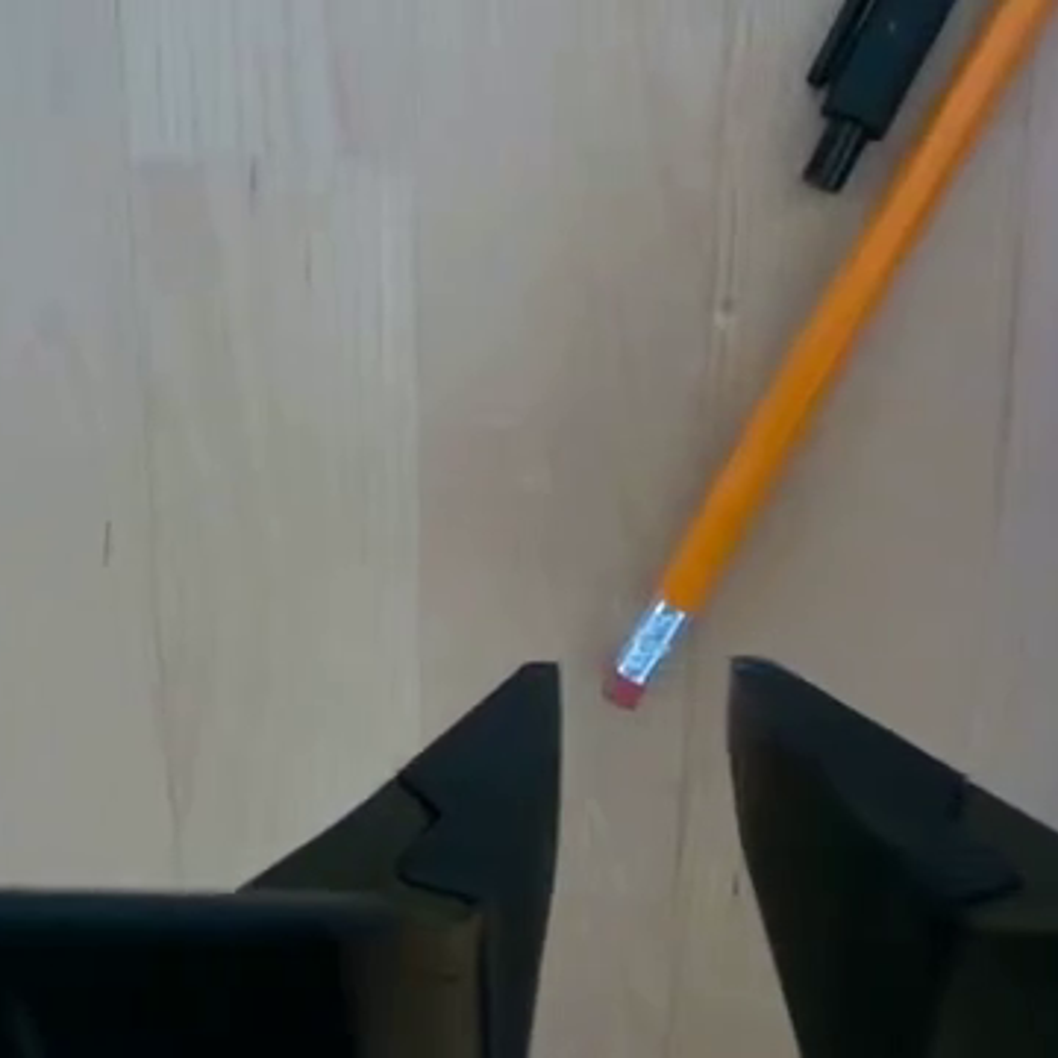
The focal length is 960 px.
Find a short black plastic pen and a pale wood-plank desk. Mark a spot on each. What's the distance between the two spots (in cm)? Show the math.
Short black plastic pen: at (880, 83), depth ~ 13.5 cm
Pale wood-plank desk: at (166, 442), depth ~ 16.1 cm
Gap across the image ~ 12.2 cm
Depth gap = 16.1 - 13.5 = 2.6 cm
Total distance = sqrt(gap across the image**2 + depth gap**2) = sqrt(12.2**2 + 2.6**2) = 12.5 cm
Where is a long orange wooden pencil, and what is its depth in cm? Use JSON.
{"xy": [812, 398], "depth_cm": 14.5}
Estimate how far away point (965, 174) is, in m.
0.142
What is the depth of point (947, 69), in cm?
13.9
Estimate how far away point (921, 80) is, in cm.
13.9
